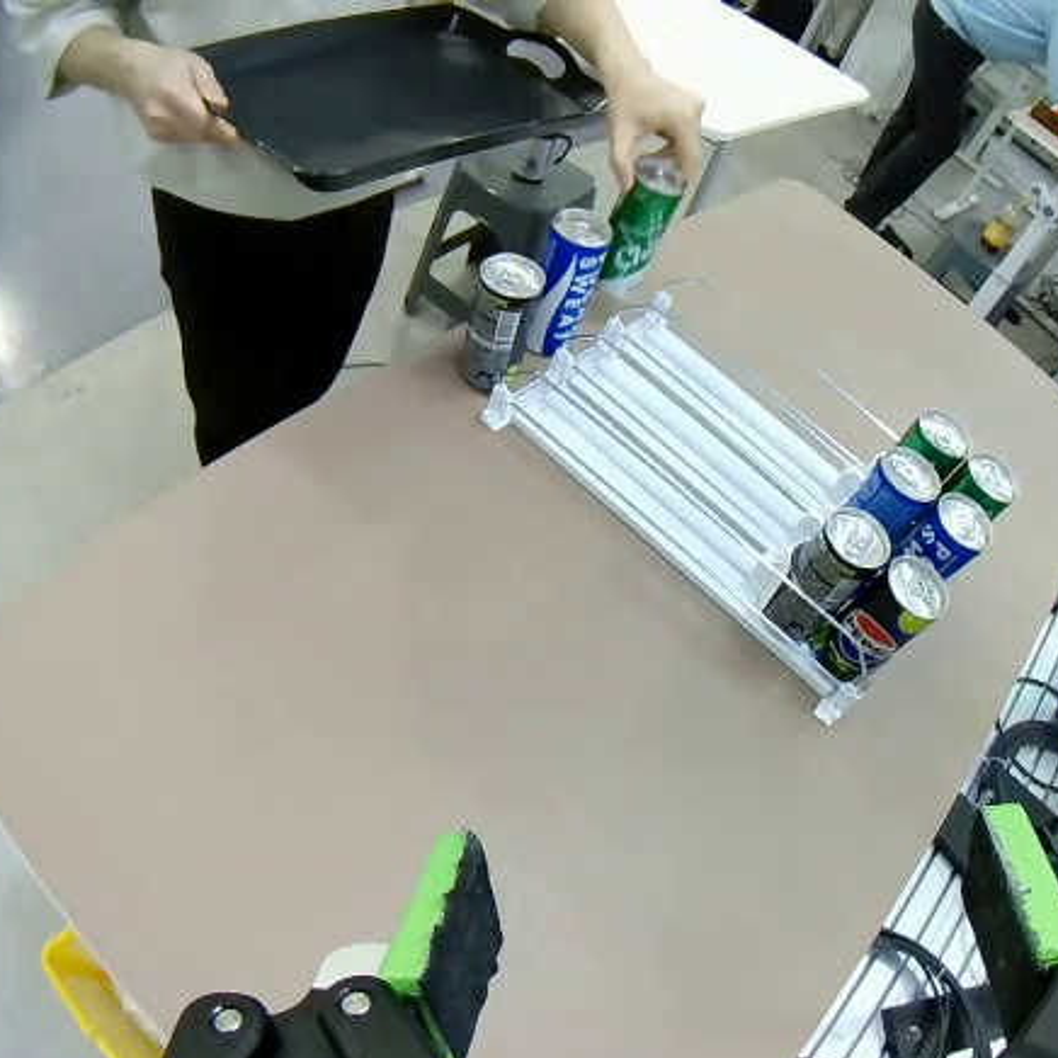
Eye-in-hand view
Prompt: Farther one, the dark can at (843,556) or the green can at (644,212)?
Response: the green can

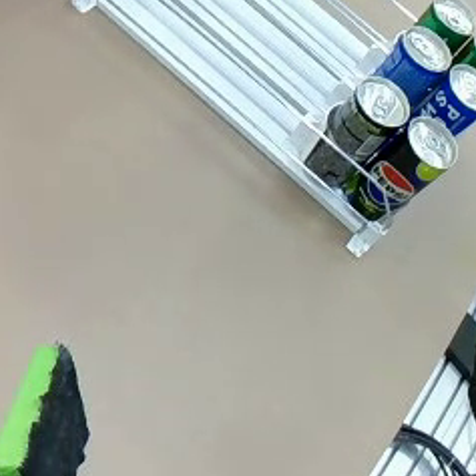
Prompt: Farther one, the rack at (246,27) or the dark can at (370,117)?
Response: the rack

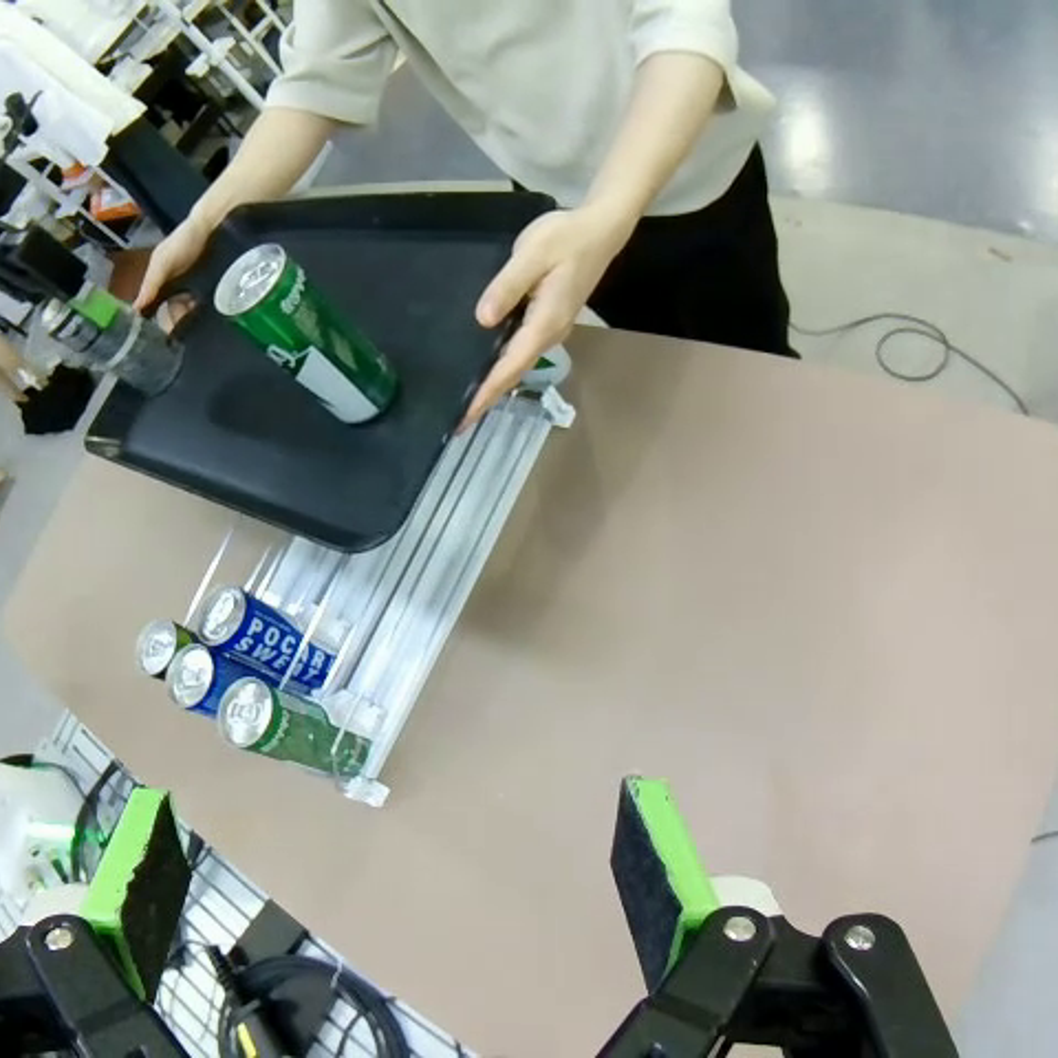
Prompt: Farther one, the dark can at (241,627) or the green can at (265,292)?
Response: the dark can

